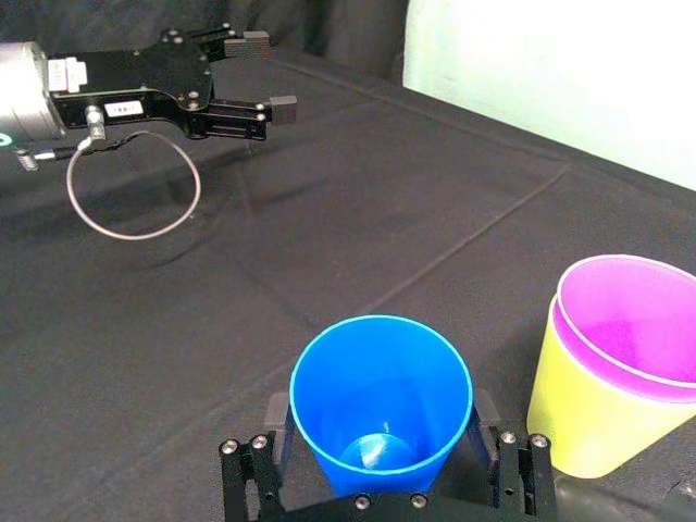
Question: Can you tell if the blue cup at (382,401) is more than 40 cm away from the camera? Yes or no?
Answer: no

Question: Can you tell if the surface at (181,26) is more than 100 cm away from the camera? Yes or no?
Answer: no

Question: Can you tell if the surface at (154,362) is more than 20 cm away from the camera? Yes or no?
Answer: yes

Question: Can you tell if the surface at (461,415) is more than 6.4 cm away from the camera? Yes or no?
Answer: yes

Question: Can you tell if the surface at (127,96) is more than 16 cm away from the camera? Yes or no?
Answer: yes

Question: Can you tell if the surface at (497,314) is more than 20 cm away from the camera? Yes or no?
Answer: yes

